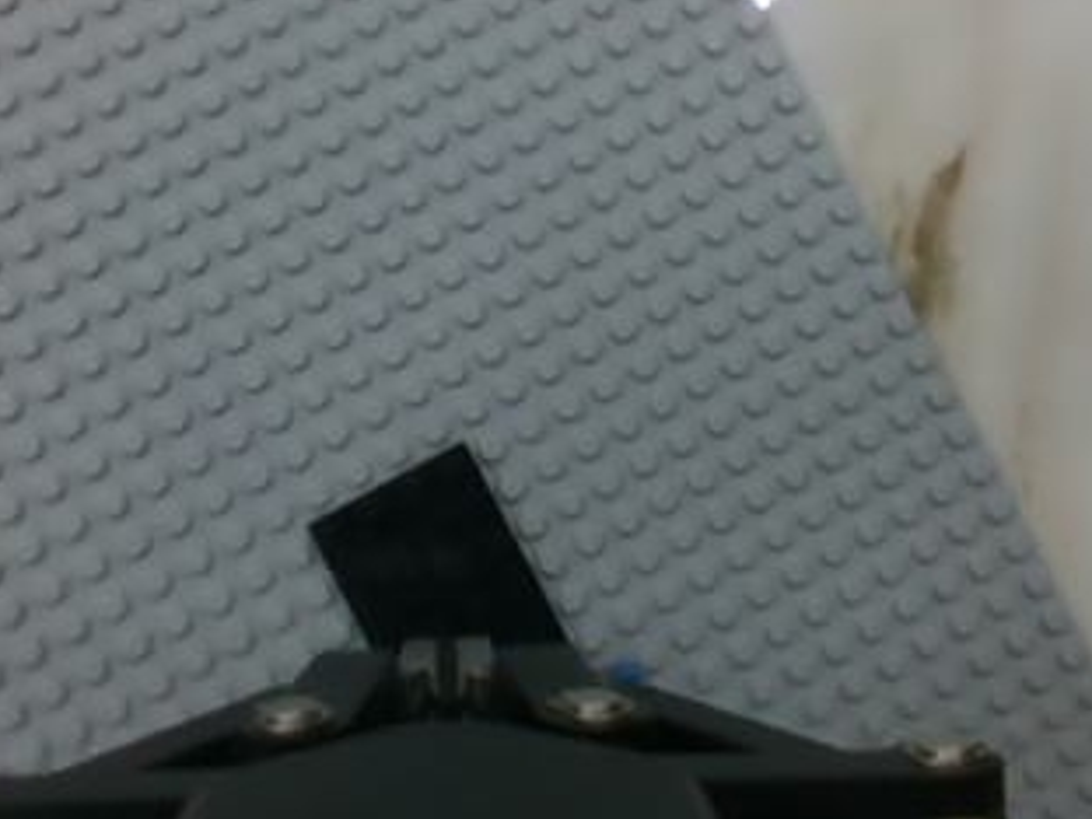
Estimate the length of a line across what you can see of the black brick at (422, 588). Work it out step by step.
Physical size ≈ 3.2 cm
Opposite edges: (359, 622), (517, 539)
Size in pixels = √((517 - 359)² + (622 - 539)²) = 178 px
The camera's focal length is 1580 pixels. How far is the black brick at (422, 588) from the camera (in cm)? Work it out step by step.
Distance = focal length · physical size / size in pixels = 1580 · 3.2 / 178 = 28.4 cm
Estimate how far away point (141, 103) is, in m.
0.281
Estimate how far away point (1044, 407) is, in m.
0.305
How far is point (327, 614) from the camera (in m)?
0.285
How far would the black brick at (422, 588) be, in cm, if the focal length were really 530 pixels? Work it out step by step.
Distance = focal length · physical size / size in pixels = 530 · 3.2 / 178 = 9.5 cm
